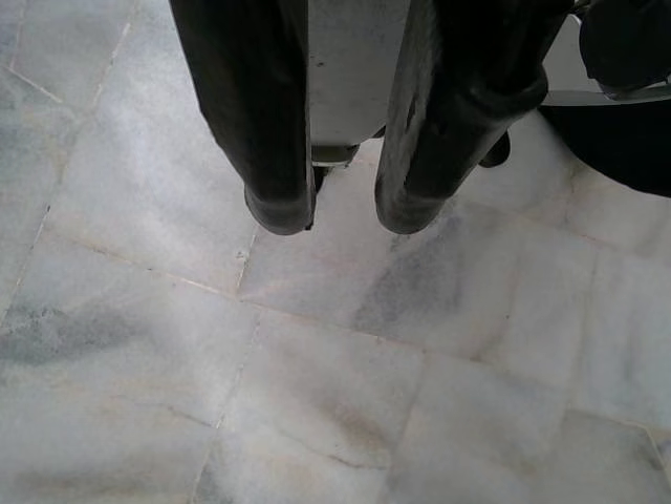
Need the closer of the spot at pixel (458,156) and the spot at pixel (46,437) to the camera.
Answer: The spot at pixel (458,156)
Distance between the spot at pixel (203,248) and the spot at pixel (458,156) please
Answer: 0.559 m
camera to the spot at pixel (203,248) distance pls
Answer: 0.585 m
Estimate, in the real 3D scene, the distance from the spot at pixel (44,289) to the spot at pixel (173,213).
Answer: 0.201 m
